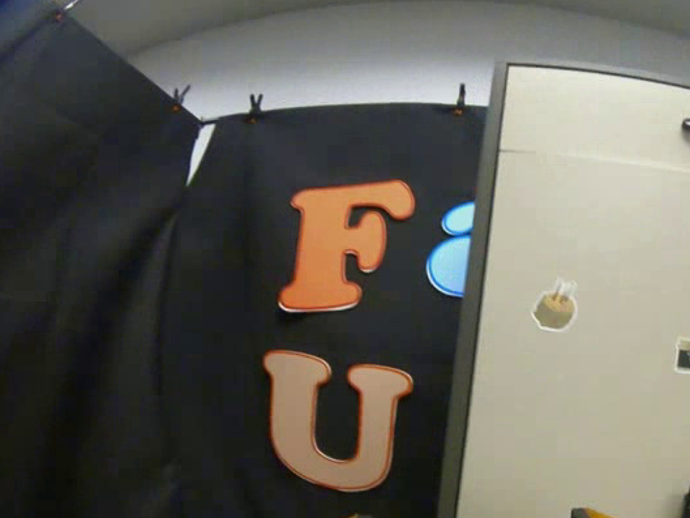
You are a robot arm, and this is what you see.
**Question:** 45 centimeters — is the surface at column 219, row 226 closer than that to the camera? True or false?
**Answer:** False

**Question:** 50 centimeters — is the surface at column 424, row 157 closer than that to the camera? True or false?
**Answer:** False

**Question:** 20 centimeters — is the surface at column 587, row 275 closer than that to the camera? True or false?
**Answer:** False

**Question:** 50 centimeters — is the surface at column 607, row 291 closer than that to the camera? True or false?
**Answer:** True

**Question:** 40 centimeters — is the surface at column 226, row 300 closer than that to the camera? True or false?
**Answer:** False

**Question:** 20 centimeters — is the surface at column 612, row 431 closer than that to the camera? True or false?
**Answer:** False

